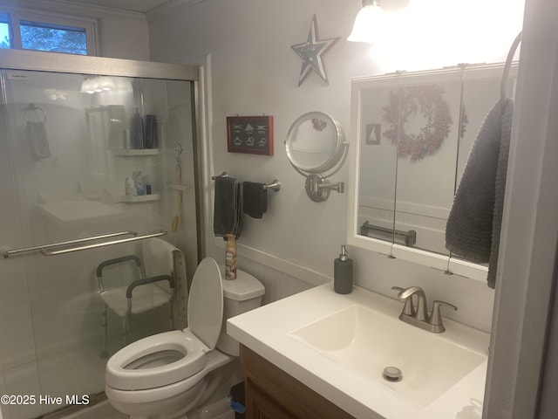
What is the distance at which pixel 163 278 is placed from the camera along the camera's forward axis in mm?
2643

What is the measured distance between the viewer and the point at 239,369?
223cm

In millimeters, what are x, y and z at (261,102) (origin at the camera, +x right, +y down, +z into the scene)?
(-85, -509, 2037)

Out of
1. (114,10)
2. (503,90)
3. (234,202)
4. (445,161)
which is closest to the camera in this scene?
(503,90)

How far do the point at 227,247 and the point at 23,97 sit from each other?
1.22 meters

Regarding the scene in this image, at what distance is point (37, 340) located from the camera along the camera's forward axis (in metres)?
2.34

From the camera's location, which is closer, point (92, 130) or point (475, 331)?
point (475, 331)

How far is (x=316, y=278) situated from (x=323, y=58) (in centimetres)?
92

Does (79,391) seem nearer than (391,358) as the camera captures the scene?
No

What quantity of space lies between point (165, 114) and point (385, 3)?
149 centimetres

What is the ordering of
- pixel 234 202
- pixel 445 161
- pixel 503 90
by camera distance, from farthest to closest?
pixel 234 202 → pixel 445 161 → pixel 503 90

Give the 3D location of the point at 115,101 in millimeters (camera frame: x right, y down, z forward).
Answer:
(-889, -586, 2324)

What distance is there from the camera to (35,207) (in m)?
2.21

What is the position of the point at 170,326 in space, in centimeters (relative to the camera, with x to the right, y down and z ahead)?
(-69, 74, 270)

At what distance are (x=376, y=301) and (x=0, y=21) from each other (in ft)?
8.53

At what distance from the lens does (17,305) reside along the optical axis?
2238 mm

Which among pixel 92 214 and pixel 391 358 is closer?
pixel 391 358

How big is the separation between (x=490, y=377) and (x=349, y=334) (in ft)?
3.47

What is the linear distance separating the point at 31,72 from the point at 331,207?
1.55 metres

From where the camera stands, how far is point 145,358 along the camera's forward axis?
2119mm

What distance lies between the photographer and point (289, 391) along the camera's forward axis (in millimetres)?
1251

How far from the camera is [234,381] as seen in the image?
7.38 ft

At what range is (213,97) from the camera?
2389 mm
